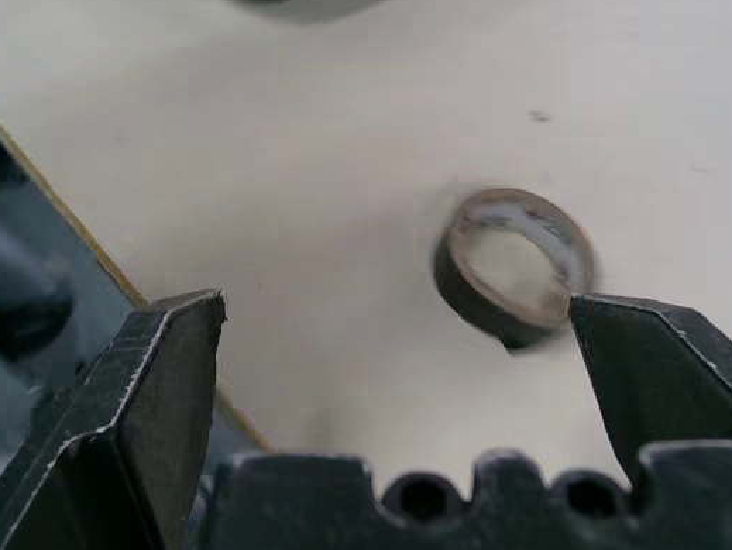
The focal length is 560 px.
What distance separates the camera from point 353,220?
0.19m

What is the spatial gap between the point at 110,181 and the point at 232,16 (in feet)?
0.29

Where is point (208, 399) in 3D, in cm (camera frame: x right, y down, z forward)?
(-2.6, 2.1, 9.1)

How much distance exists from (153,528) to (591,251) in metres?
0.17

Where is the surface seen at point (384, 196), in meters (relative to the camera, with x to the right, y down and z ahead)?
(0.006, -0.027, 0.193)

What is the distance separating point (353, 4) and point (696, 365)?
217mm

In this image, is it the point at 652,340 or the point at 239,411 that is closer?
the point at 652,340

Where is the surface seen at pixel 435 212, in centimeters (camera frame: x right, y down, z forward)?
(2.4, -2.1, 19.1)

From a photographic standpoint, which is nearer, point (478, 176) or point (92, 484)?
point (92, 484)

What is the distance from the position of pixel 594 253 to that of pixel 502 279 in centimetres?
3.8

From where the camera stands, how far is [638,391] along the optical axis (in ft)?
0.27

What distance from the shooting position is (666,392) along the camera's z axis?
74 mm

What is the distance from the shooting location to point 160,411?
68 mm

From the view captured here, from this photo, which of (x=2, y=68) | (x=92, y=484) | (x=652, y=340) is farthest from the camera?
(x=2, y=68)

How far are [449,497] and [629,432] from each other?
4.2cm

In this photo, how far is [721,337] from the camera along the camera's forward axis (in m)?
0.07

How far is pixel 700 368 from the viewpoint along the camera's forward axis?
67 millimetres

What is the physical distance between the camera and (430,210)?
0.629 feet

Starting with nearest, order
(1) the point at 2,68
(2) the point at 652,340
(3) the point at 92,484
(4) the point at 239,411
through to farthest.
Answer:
(3) the point at 92,484 < (2) the point at 652,340 < (4) the point at 239,411 < (1) the point at 2,68

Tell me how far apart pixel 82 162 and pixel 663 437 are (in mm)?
185

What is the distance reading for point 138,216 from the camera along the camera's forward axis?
17.9cm

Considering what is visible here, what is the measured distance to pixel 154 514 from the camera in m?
0.06

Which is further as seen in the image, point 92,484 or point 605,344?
point 605,344
